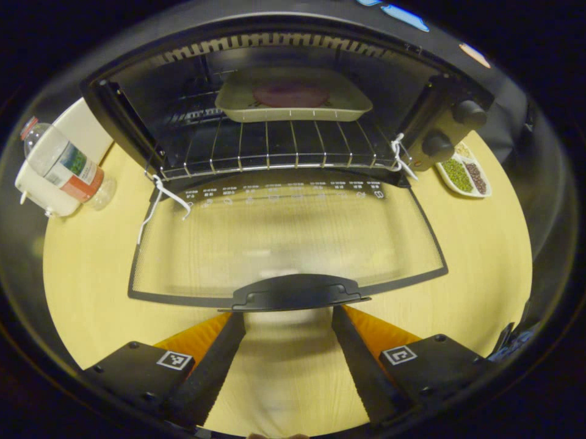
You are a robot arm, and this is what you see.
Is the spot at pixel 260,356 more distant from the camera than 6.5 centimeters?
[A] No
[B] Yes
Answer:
[B] Yes
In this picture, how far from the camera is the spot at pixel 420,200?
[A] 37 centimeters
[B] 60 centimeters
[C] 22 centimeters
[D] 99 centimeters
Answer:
[C] 22 centimeters
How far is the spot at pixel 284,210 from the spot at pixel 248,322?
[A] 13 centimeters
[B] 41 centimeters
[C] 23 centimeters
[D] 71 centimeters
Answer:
[A] 13 centimeters
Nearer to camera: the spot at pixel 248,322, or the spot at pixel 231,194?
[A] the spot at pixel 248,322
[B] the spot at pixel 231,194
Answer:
[A] the spot at pixel 248,322
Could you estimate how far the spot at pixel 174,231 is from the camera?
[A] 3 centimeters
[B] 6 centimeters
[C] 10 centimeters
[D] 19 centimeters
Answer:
[D] 19 centimeters
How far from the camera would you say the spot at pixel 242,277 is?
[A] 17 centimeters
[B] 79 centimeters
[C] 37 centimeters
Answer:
[A] 17 centimeters
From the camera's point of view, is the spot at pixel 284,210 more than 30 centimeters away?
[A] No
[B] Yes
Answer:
[A] No
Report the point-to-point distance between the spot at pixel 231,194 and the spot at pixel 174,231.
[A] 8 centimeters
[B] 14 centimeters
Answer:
[A] 8 centimeters
